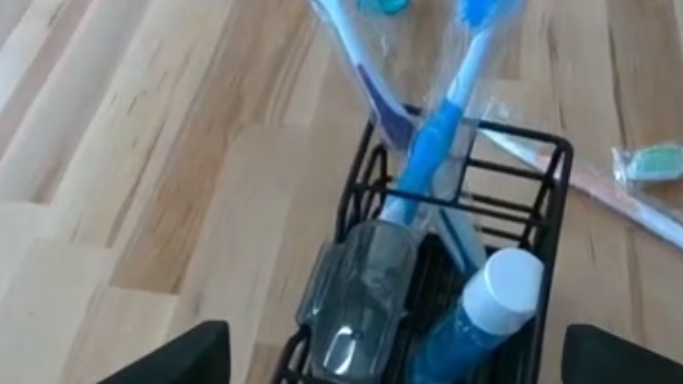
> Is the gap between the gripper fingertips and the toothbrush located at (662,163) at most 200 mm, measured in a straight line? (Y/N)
N
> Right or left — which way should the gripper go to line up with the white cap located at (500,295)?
Right
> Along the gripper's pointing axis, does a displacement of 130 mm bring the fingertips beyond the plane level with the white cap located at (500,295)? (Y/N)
Y
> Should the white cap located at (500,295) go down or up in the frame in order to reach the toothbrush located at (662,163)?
Up
